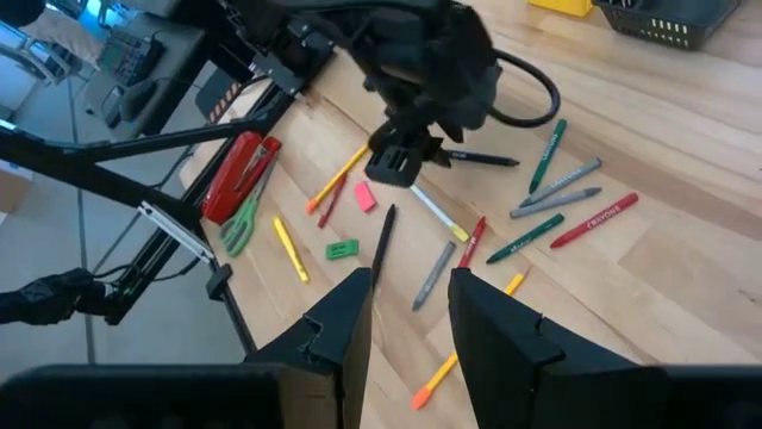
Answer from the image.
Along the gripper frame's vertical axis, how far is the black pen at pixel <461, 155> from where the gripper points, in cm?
down 3.8 cm
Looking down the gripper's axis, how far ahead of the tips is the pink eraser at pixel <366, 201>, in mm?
approximately 403 mm
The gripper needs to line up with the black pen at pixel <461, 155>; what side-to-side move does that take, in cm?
right 9.0 cm
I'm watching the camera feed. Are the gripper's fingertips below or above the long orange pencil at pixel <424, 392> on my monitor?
above
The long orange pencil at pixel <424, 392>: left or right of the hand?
right
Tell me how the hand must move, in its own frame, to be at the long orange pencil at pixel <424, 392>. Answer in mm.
right 36 mm, down 246 mm and forward 206 mm
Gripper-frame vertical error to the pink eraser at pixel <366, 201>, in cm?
down 10.9 cm
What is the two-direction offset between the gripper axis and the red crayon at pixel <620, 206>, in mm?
right 214 mm and down 59 mm
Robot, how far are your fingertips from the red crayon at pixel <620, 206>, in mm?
approximately 328 mm
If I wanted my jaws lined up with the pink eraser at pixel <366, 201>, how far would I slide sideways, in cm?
left 2.7 cm
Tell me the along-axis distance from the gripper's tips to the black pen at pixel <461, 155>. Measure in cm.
approximately 36.9 cm
